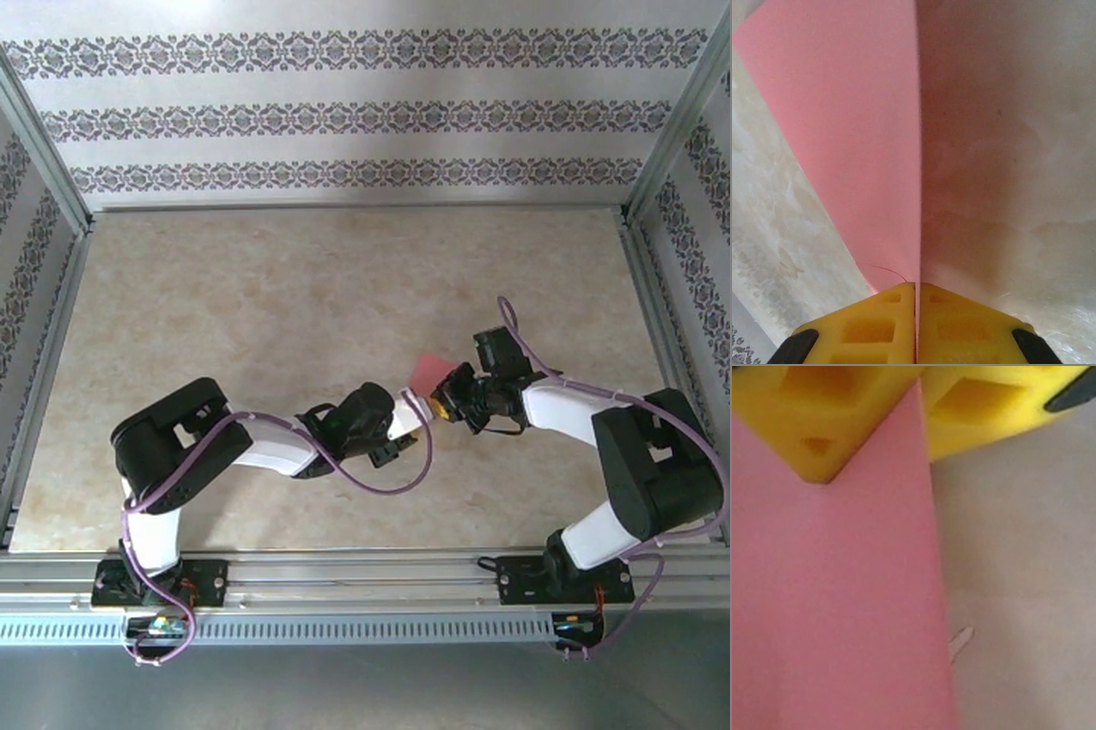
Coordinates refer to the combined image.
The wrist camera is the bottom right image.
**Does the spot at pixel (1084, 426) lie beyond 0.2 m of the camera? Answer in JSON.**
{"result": false}

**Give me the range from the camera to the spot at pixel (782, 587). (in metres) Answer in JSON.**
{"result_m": 0.115}

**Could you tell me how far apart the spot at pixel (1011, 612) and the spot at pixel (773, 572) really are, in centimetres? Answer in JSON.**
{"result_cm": 4.1}

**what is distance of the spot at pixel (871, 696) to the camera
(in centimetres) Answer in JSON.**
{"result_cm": 10.0}

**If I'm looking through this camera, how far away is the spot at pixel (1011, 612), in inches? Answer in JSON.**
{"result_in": 4.3}

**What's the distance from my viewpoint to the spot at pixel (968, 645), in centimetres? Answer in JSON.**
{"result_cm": 10.7}

